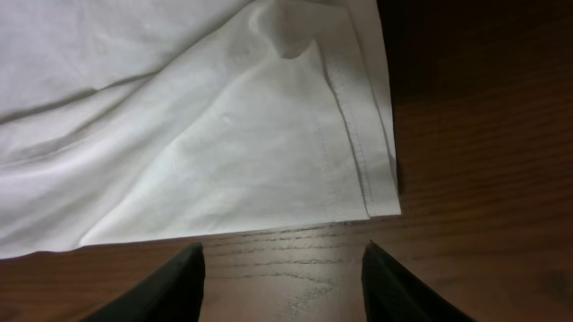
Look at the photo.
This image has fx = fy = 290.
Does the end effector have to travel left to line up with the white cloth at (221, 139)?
yes
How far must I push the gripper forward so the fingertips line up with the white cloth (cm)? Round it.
about 9 cm
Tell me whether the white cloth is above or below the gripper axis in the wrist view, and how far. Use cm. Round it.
1 cm up
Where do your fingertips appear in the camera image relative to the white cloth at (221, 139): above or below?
below
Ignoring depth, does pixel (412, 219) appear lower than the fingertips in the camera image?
no
